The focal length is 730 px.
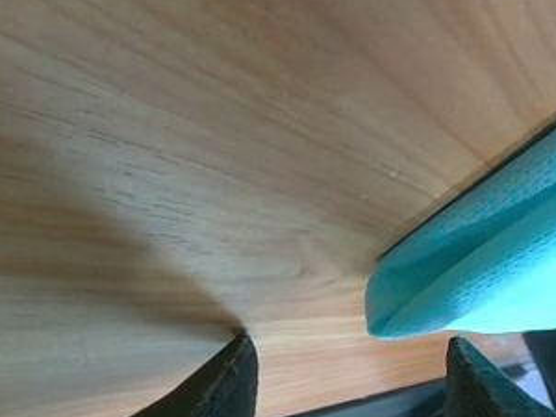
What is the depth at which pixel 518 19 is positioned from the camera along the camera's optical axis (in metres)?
0.091

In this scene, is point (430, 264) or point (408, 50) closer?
point (408, 50)

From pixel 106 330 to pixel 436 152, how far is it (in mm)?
58

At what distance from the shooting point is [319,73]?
0.079 m

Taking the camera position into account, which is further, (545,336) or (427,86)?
(545,336)

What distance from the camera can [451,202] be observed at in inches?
5.53

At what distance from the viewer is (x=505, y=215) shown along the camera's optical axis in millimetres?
134

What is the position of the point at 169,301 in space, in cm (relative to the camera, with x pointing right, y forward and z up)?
(-1.6, 11.2, -1.4)

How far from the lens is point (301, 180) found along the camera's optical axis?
99mm

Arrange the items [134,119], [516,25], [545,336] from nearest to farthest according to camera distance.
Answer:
[134,119]
[516,25]
[545,336]

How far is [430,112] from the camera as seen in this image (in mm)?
101

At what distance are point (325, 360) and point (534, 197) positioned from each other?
9.4 cm

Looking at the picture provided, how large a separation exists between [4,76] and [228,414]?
0.071 meters

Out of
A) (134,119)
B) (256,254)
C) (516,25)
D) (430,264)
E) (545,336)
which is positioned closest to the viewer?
(134,119)

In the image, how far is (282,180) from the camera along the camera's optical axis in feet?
0.317

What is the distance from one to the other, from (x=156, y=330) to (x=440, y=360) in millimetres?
241

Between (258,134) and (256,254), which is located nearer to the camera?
(258,134)

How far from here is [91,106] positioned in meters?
0.066

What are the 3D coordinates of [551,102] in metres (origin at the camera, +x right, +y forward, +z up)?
(0.047, 0.121, 0.018)

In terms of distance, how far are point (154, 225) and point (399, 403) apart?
1.010 ft

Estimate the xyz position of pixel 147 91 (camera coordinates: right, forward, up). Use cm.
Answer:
(-1.2, 6.8, 1.1)

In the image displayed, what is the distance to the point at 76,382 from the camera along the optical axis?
122 millimetres

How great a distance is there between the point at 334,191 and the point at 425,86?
22 millimetres
